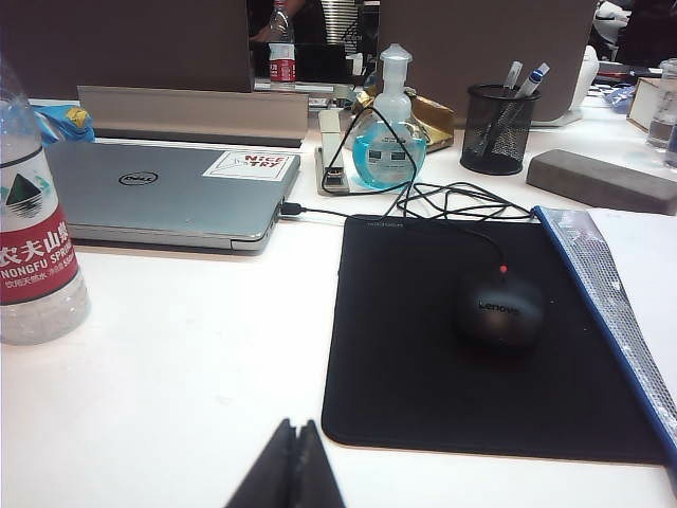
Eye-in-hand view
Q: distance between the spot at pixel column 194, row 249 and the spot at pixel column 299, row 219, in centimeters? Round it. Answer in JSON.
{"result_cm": 11}

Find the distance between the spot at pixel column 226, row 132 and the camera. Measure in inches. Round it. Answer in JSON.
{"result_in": 30}

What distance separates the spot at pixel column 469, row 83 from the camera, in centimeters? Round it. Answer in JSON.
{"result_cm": 76}

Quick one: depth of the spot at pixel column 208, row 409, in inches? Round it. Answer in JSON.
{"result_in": 11}

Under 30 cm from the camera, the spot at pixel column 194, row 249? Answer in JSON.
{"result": false}

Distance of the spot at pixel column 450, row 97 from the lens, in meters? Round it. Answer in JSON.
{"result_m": 0.77}

